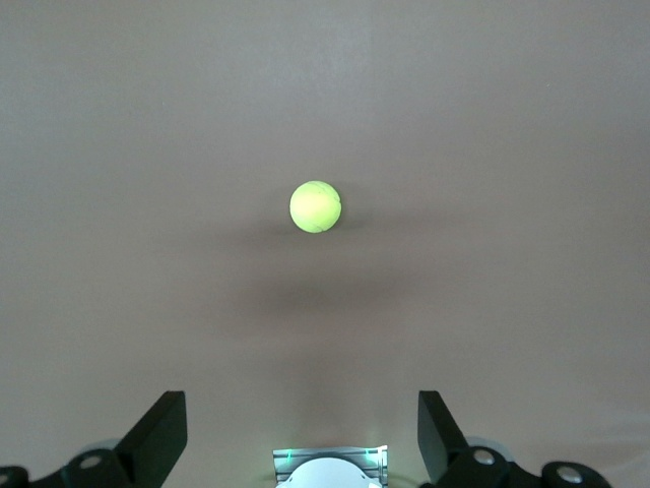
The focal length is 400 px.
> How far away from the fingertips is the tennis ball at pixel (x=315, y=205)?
340 mm.
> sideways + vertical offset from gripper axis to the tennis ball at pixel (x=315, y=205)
Left: 6 mm and up: 86 mm.
